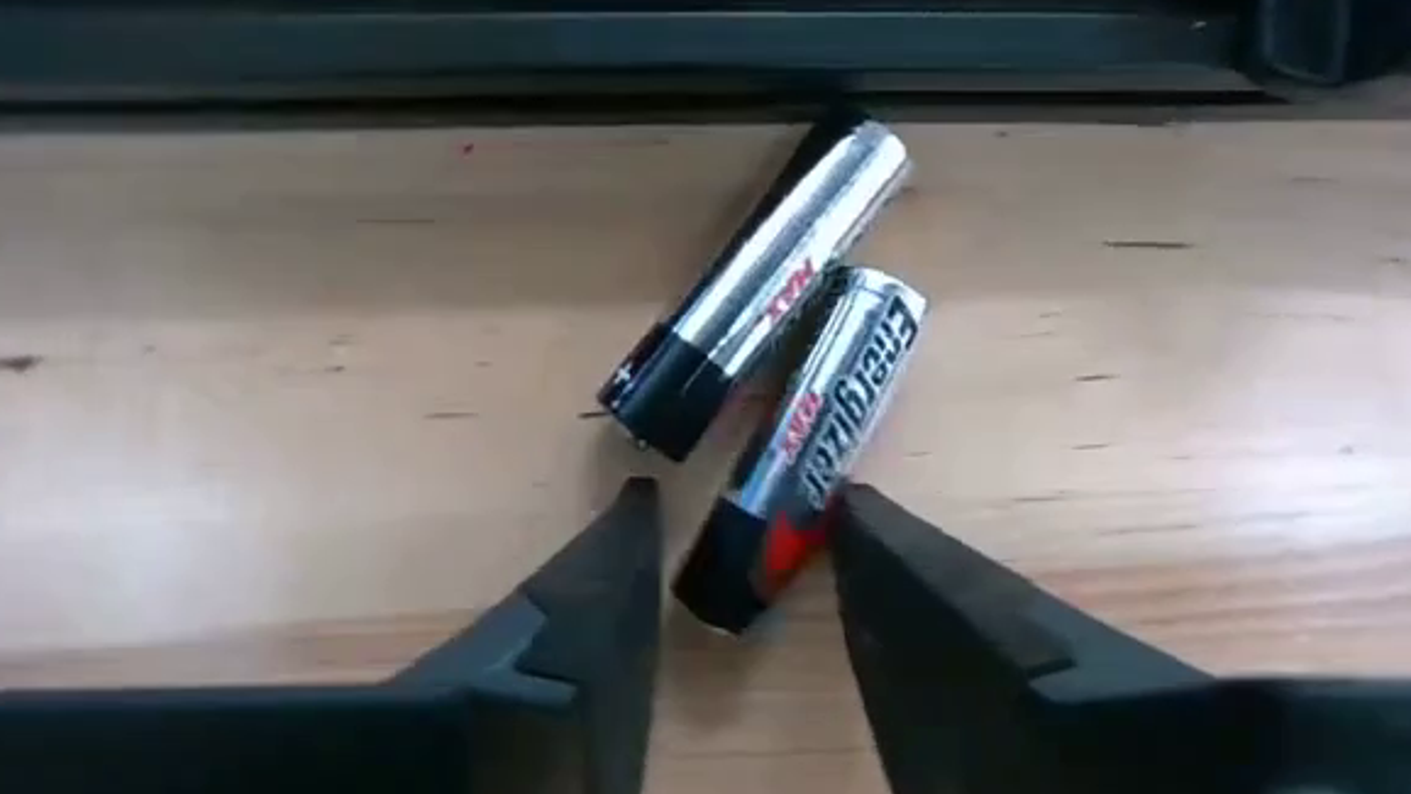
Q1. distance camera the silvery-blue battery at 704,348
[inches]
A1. Approx. 3 in

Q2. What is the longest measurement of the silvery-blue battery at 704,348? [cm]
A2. Approx. 5 cm

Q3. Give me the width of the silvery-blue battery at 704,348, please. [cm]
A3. Approx. 1 cm

